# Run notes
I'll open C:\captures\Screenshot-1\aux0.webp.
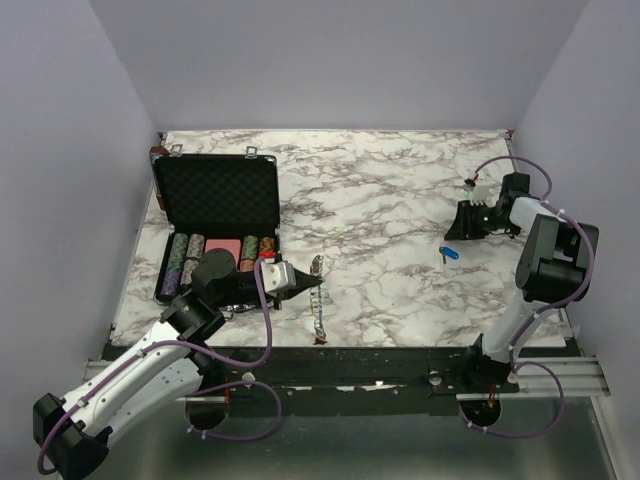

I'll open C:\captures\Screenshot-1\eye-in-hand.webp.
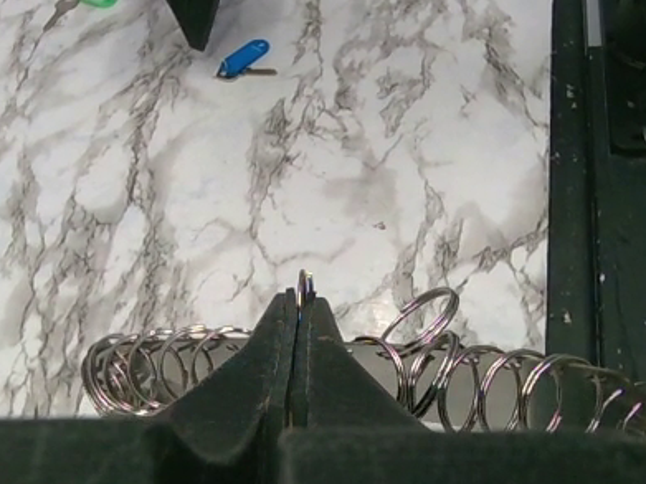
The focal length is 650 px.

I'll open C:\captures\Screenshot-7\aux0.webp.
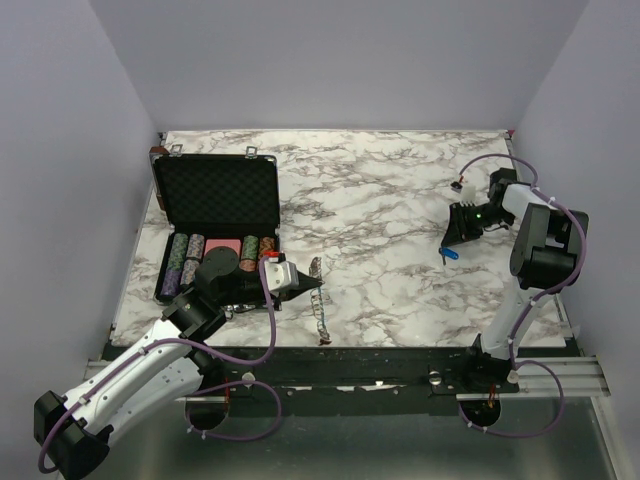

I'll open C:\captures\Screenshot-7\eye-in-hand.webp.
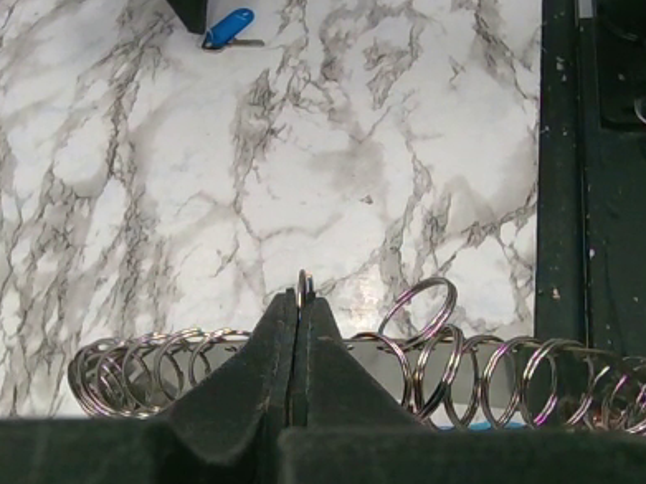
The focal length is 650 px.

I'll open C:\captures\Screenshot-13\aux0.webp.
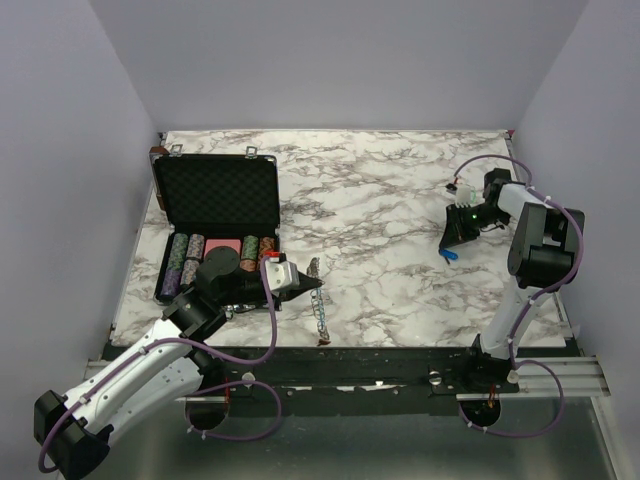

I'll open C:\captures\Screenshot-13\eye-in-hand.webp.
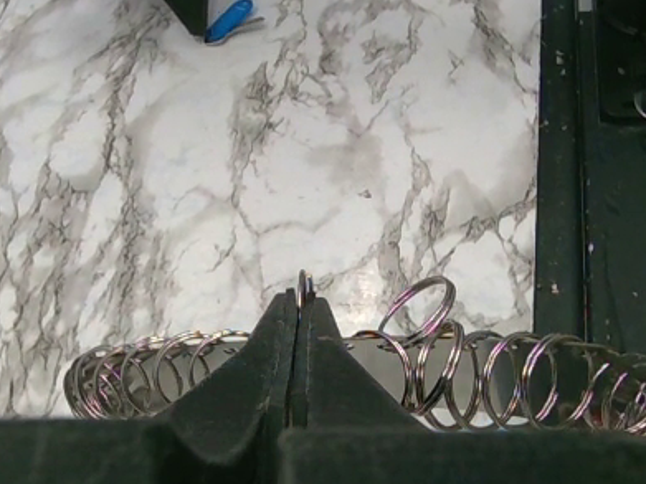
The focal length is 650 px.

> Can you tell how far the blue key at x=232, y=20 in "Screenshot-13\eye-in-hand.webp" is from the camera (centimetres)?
Approximately 52.8cm.
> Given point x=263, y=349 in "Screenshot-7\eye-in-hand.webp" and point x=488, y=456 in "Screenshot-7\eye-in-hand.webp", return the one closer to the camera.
Point x=488, y=456 in "Screenshot-7\eye-in-hand.webp".
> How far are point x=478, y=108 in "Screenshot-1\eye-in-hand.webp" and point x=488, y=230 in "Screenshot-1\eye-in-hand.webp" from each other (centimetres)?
Approximately 11.1cm.
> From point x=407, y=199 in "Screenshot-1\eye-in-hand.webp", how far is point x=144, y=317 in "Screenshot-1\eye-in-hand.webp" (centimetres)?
Approximately 19.4cm.
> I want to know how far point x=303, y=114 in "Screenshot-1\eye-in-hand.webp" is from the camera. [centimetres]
Approximately 51.0cm.
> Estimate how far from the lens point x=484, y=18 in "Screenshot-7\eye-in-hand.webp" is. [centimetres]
Approximately 50.2cm.
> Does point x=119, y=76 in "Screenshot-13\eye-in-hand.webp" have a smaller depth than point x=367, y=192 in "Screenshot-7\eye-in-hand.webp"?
No.
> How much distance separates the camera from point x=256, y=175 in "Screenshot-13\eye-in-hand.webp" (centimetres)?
Approximately 44.9cm.
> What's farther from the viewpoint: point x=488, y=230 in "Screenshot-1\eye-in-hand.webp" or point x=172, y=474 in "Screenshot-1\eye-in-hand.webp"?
Point x=488, y=230 in "Screenshot-1\eye-in-hand.webp".
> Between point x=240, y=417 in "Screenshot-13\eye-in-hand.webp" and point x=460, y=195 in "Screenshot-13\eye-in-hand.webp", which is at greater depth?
Point x=460, y=195 in "Screenshot-13\eye-in-hand.webp".
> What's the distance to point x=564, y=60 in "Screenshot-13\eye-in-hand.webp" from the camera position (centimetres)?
Approximately 46.3cm.
